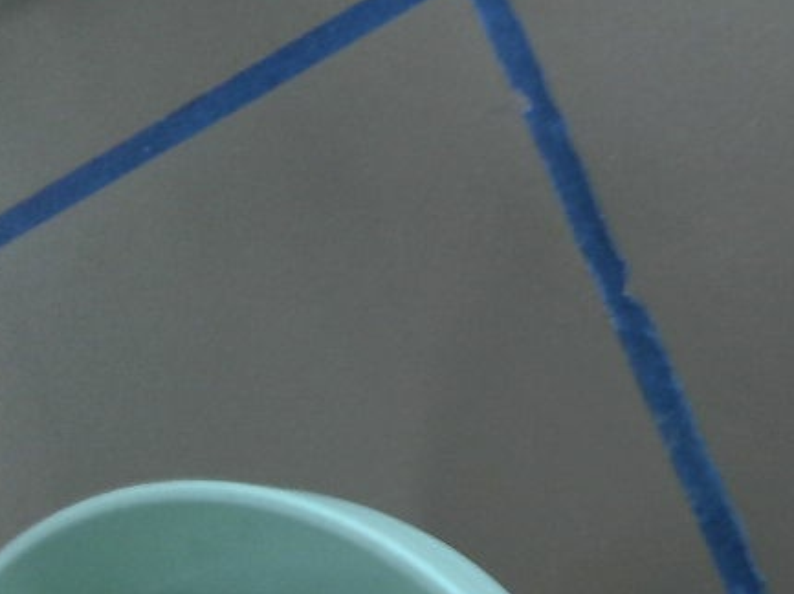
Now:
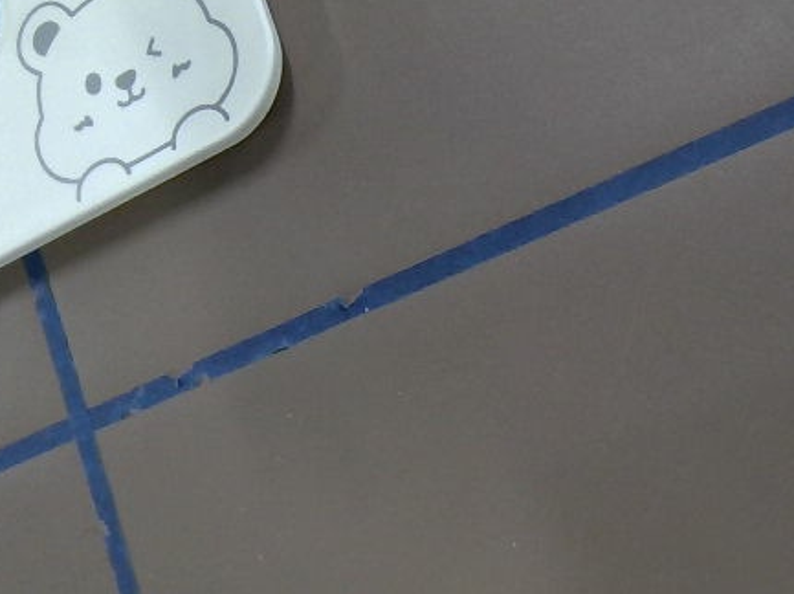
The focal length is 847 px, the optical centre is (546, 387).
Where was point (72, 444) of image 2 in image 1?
out of view
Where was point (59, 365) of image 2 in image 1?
out of view
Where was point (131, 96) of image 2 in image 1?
out of view
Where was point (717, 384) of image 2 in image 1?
out of view
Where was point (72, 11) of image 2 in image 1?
out of view
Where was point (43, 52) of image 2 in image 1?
out of view
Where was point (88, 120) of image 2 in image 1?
out of view
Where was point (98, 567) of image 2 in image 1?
[518, 161]
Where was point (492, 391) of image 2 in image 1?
out of view
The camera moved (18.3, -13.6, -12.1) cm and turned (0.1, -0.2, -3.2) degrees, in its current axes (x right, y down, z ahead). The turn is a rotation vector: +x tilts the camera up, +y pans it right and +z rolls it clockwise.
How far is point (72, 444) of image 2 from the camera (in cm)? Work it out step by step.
In image 1: out of view, so can't triangulate
Depth ≈ 35.7 cm
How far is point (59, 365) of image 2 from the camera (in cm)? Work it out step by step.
In image 1: out of view, so can't triangulate
Depth ≈ 36.0 cm
